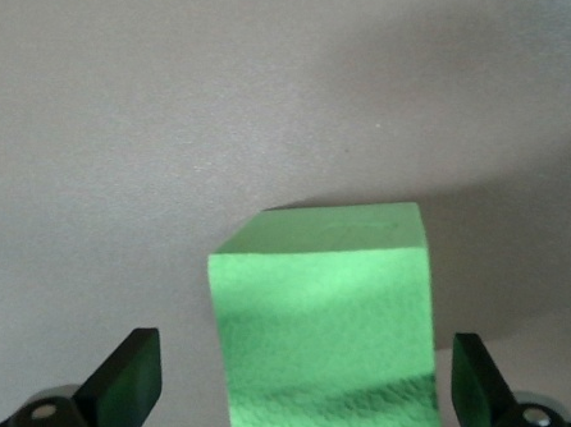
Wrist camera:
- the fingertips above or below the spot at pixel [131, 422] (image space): above
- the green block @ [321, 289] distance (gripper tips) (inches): 1.8
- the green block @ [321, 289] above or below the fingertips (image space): above
